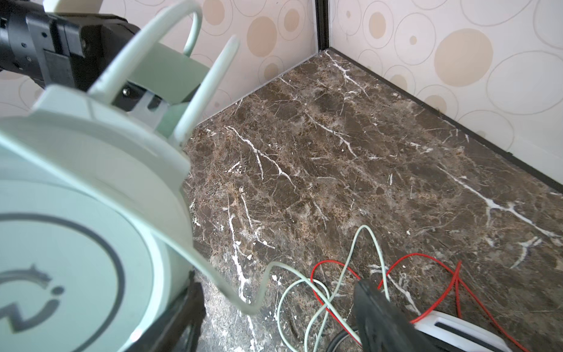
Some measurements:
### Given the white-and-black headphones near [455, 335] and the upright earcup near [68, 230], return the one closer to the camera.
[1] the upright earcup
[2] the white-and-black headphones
[1]

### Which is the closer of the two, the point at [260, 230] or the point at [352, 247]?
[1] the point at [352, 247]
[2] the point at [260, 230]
[1]

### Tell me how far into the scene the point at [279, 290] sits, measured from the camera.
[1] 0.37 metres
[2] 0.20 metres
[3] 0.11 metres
[1]

